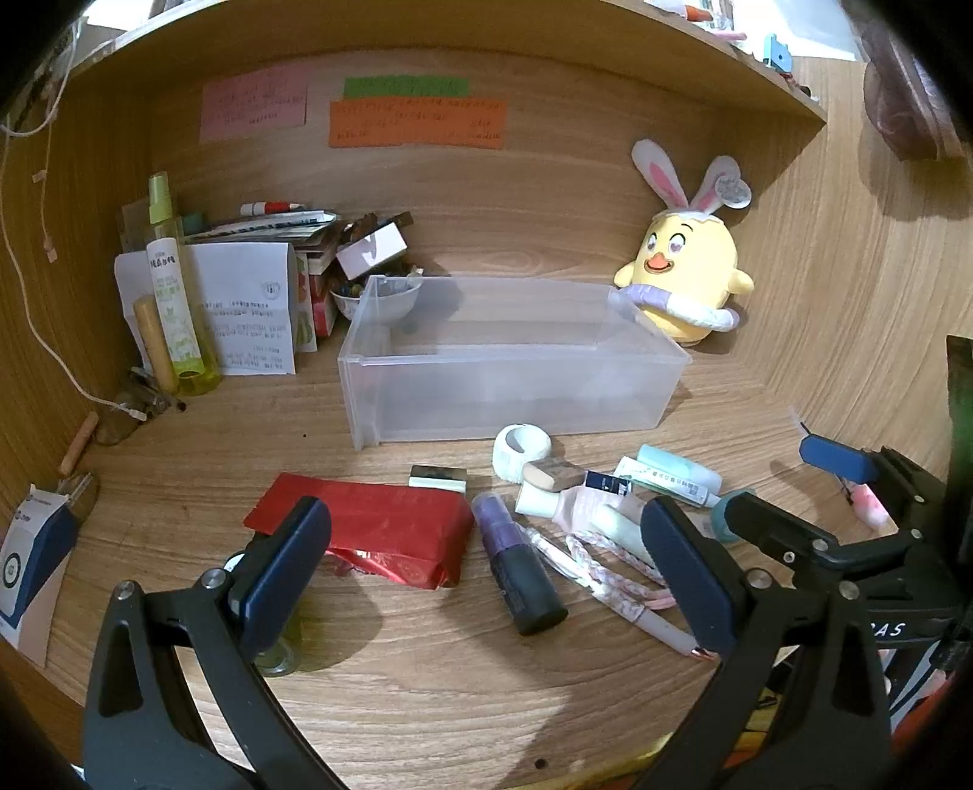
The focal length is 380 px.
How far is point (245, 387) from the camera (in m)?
0.31
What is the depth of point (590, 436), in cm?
29.3
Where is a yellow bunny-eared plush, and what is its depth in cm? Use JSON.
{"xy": [687, 253], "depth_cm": 37.2}
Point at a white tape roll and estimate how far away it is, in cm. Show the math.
Location: (518, 445)
Opposite edges: (495, 472), (540, 428)
Apparent size = √((540 − 495)² + (472 − 428)²) = 63 px
True size ≈ 4.4 cm
Depth = focal length × true size / apparent size = 380 × 4.4 / 63 = 26.5 cm
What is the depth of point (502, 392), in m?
0.25
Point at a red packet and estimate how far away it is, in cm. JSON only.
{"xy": [400, 533], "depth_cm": 17.6}
